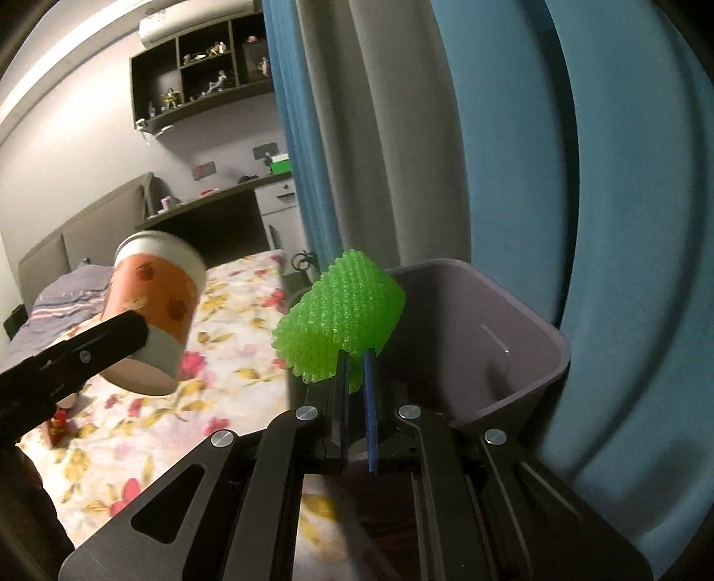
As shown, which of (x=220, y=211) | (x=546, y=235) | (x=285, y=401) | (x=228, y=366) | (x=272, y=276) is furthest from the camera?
(x=220, y=211)

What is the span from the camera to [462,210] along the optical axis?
1.042 feet

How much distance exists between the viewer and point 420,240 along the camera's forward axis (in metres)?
0.366

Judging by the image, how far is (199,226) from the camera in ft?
4.726

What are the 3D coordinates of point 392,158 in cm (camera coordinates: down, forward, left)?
(-17.3, 32.4, -4.7)

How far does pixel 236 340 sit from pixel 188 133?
6.209ft

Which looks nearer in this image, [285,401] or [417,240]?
[285,401]

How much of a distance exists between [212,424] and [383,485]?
0.167m

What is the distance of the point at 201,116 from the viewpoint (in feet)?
4.617

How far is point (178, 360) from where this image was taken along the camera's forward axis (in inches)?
4.74

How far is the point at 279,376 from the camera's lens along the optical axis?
0.266m

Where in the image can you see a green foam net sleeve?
(339, 309)

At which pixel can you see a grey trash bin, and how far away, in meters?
(513, 340), 0.253 meters

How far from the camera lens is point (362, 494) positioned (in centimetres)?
15.4

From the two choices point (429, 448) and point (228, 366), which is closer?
point (429, 448)

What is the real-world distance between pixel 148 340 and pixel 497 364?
328 millimetres

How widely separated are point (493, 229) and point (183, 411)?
380 mm

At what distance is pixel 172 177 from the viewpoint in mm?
1512

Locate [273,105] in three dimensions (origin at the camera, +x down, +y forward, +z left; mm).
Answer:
(-1310, 1544, 575)
